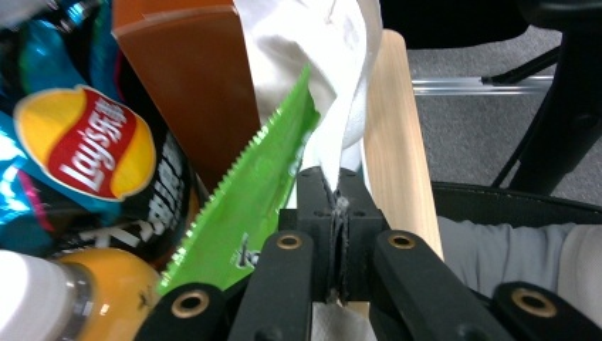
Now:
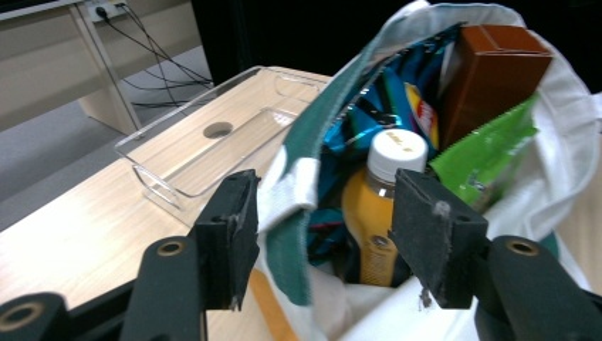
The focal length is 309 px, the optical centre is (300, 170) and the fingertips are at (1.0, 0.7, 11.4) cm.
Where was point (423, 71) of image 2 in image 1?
[94, 56]
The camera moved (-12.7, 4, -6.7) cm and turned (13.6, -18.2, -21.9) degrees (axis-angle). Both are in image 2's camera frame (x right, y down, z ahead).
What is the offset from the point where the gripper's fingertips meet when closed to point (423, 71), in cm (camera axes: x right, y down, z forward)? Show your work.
In image 1: (94, 56)
Lens distortion: small
Corrected for the turn = (94, 56) rotated by (-13.6, 18.2, 21.9) degrees = (254, 103)
Parallax in x = 254 - 423 = -169 px
Pixels from centre = 254 - 300 = -46 px
Depth = (focal length * move right - pixels from centre * move ahead) / parallax = (309 * (-12.7) - (-46) * (-6.7)) / (-169) = (-3924.3 - 308.2) / (-169) = -4232.5 / (-169) = 25.0 cm
Right of the camera = (x - centre x) * depth / focal length = (423 - 300) * 25.0 / 309 = 10.0 cm
Down from the camera = (y - centre y) * depth / focal length = (71 - 170) * 25.0 / 309 = -8.0 cm
From the fingertips = (right, down, depth) - fingertips = (10.0, -8.0, 25.0) - (1.0, 0.7, 11.4) = (9.0, -8.7, 13.6) cm
Between the fingers? no
